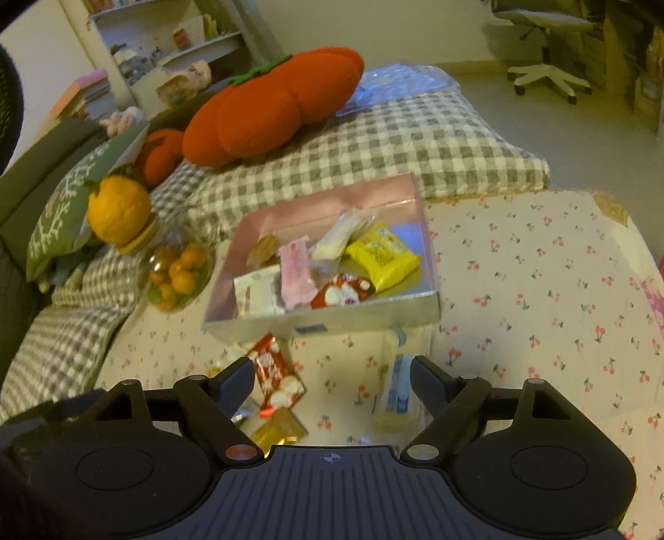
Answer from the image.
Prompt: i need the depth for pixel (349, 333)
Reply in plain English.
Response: 30.8 cm or so.

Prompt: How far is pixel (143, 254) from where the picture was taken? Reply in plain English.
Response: I'd say 38.9 cm.

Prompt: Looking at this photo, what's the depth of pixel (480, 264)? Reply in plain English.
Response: I'd estimate 30.9 cm.

